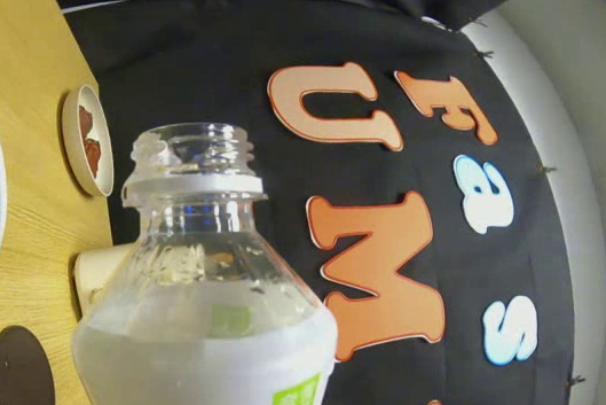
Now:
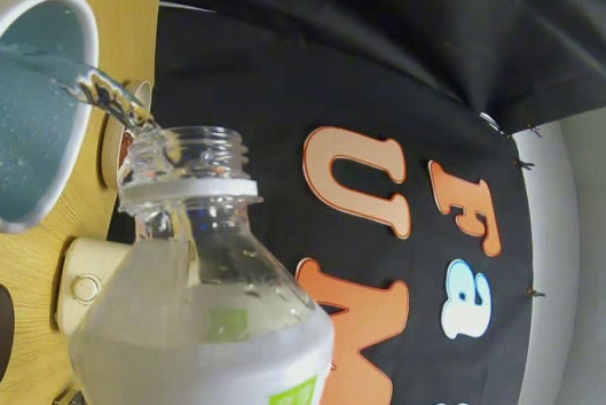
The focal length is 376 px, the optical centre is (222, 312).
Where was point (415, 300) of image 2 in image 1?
[432, 205]
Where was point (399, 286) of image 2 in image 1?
[412, 196]
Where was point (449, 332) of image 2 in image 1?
[478, 227]
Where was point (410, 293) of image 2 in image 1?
[426, 200]
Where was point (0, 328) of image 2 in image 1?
[32, 366]
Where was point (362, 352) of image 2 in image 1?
[399, 272]
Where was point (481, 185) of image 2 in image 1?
[453, 81]
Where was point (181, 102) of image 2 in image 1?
[130, 93]
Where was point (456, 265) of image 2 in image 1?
[460, 161]
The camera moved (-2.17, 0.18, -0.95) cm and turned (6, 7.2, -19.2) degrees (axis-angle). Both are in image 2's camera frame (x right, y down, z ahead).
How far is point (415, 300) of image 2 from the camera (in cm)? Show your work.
Match in image 1: (432, 205)
Lens distortion: too large to triangulate
Estimated depth ≈ 81.7 cm
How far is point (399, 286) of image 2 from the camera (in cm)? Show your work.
Match in image 1: (412, 196)
Lens distortion: too large to triangulate
Estimated depth ≈ 80.2 cm
